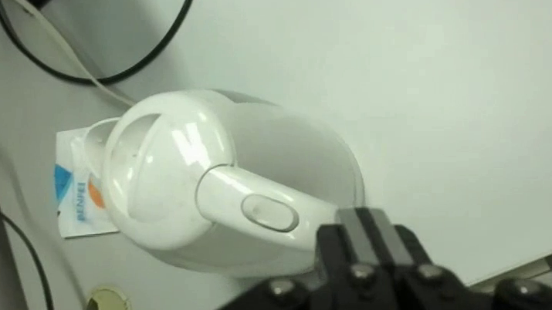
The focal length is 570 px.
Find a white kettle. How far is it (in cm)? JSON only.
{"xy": [182, 172], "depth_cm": 37.9}
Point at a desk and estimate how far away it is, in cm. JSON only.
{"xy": [537, 102], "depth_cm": 51.6}
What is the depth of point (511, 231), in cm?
51.8
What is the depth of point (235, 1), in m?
0.665
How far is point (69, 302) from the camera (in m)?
0.719
